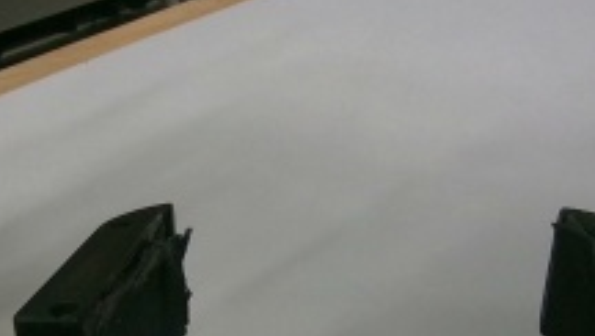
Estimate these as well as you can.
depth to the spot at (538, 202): 26.5 centimeters
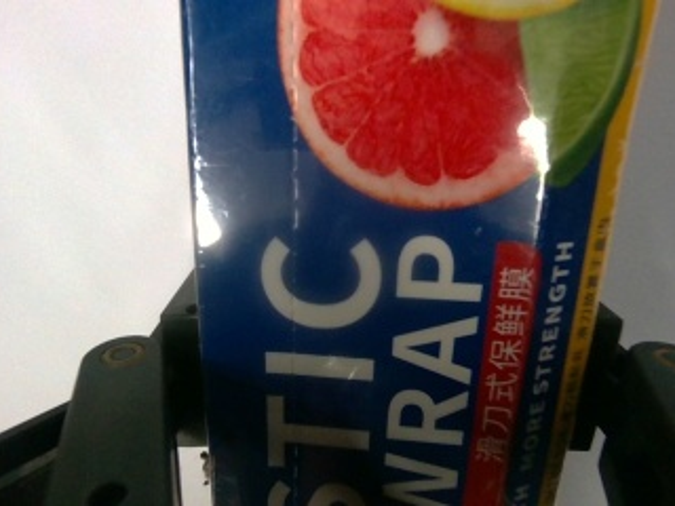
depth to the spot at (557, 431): 7.1 centimeters
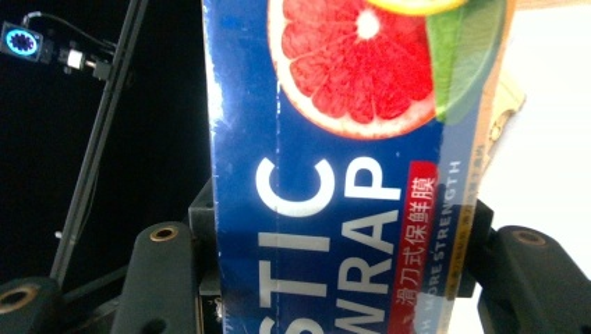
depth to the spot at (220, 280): 7.6 centimeters
